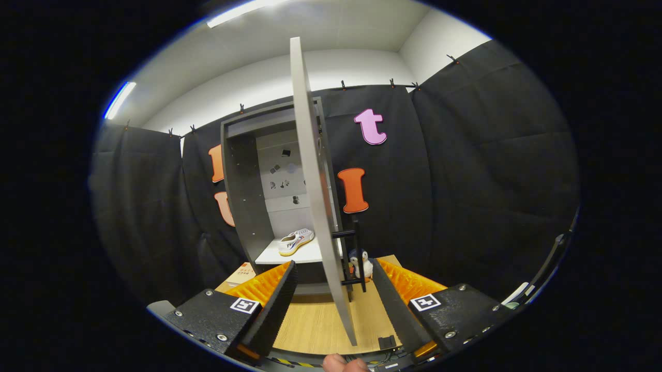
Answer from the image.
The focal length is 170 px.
1. How far away from the viewer does the flat box at (242,274) sit? Measure in centimeters. Format: JSON
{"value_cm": 67.2}
2. Say the depth of the shoe cabinet at (243,196). Measure in centimeters. Format: JSON
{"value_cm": 55.5}
3. is the spot at pixel (274,75) further away than 40 cm from cam
Format: JSON
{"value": true}
4. Give the depth of the spot at pixel (322,300) relative to the camera. Measure in centimeters. Format: JSON
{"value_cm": 59.4}
